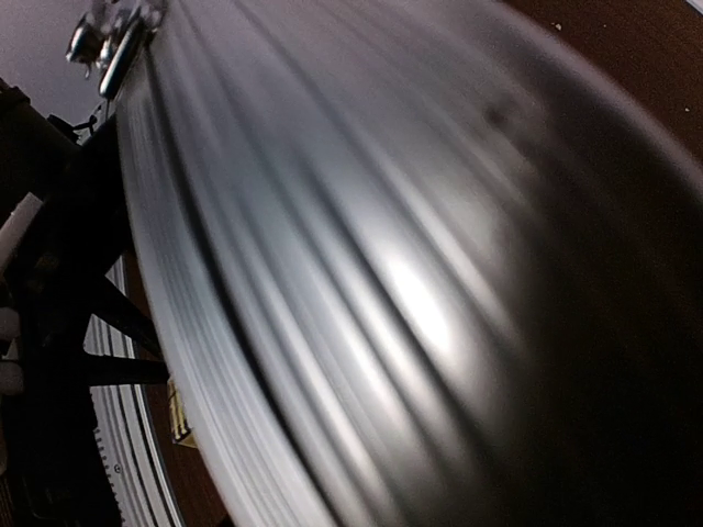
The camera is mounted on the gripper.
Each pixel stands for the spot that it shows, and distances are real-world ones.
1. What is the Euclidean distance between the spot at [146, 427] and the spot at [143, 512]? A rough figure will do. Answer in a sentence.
They're about 4 inches apart.
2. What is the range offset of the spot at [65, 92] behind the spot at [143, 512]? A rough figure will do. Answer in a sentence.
The spot at [65, 92] sits 8 inches further back.
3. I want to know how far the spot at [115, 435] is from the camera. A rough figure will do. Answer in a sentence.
It's roughly 13 inches from the lens.
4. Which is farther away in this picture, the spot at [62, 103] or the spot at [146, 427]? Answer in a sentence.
The spot at [62, 103] is further.
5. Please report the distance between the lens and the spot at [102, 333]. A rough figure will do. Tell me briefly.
15 inches.
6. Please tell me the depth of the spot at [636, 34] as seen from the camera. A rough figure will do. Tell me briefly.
About 9 inches from the camera.
